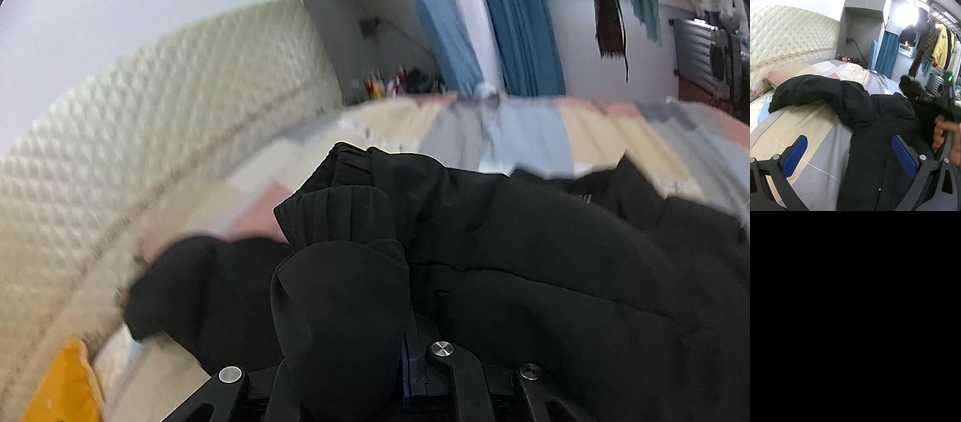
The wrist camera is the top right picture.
does the black jacket at 879,129 sit closer to the lens than pixel 898,164 does
Write 1 for yes and 0 for no.
0
I want to know how far the patchwork bed cover at 805,123 is from the camera. No need to be exact.
Approx. 26cm
How far does the black jacket at 879,129 sit from the patchwork bed cover at 805,123? No need to be exact.
Approx. 22cm
Which of these is closer to the viewer: pixel 909,47 or pixel 795,78?
Pixel 795,78
how far pixel 898,164 from pixel 795,78
No need to be exact.
Approx. 40cm
Depth reading at pixel 821,62? No need to be exact.
Approx. 57cm
